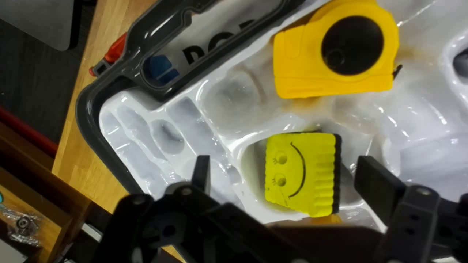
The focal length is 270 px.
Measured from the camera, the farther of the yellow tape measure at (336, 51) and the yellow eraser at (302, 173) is the yellow eraser.
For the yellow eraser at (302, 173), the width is 4.9 centimeters.
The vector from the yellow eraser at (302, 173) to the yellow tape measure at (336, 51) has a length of 7.1 centimeters.
